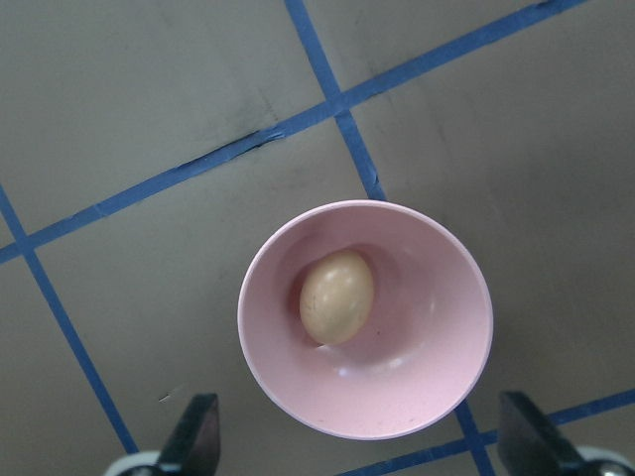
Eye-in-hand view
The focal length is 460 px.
Hey, the gripper's getting a bit close to the pink bowl at <437, 376> — which way should it scoot sideways to line up? right
For the egg at <338, 296> to reach the pink bowl at <437, 376>, which vertical direction in the image does it need to move? down
To put the pink bowl at <437, 376> where the egg at <338, 296> is, should it go right or left in the photo? left
